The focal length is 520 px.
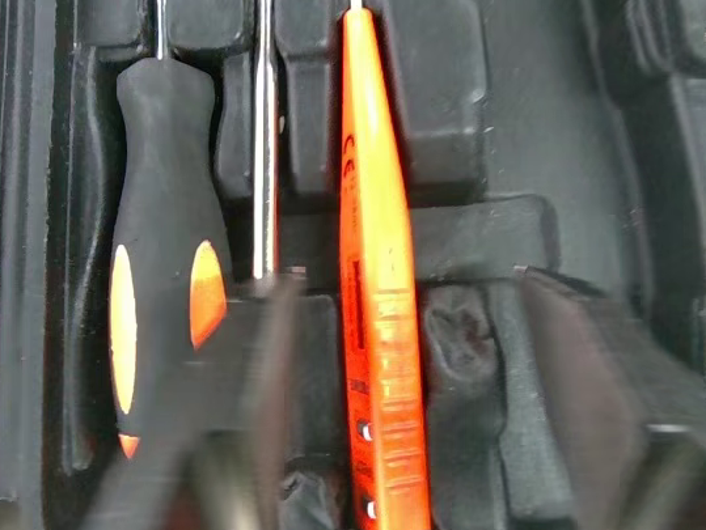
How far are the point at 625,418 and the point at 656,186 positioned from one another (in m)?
0.06

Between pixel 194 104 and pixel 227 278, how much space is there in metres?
0.04

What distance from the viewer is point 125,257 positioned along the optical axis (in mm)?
99

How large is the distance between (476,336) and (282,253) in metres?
0.04

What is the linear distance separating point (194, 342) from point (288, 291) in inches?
0.80

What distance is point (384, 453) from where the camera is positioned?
0.09 m

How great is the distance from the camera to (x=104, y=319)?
0.337 ft

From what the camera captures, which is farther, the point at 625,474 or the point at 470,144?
the point at 470,144

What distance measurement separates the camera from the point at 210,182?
10.5 cm

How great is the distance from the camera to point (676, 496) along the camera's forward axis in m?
0.06

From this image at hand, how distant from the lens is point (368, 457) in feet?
0.30

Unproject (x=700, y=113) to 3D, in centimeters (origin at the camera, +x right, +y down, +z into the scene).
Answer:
(6.6, -2.9, 9.6)

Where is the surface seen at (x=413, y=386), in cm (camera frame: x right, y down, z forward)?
(1.1, 2.2, 9.2)

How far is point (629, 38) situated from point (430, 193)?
0.05m

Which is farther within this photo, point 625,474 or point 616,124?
point 616,124

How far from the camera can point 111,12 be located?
10.9cm

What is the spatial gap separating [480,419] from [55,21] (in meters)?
0.11

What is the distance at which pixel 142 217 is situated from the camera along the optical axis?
0.329ft

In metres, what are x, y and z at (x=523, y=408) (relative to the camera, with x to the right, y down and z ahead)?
(0.035, 0.029, 0.105)

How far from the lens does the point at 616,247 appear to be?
0.356 feet

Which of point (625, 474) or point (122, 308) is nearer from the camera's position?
point (625, 474)
